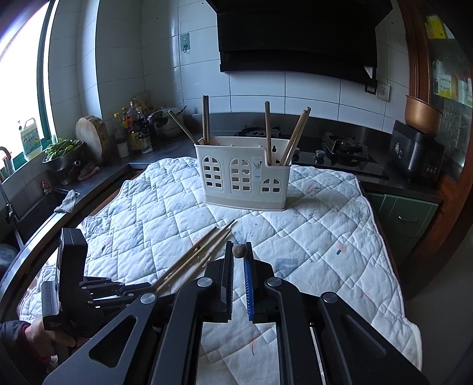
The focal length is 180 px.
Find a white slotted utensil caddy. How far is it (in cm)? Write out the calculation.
Position in the image: (237, 177)
Opposite edges: (199, 171), (289, 174)
Apparent span = sqrt((289 - 199)**2 + (174 - 171)**2) = 90 px
Physical span ~ 18.6 cm
Distance from the camera = focal length * physical span / apparent span = 180 * 18.6 / 90 = 37.2 cm
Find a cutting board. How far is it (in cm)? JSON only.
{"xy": [91, 128], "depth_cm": 63.6}
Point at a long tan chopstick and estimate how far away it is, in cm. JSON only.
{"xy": [183, 126], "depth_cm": 31.9}
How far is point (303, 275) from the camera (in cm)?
25.6
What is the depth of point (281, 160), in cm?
32.4
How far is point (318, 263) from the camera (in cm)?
27.2
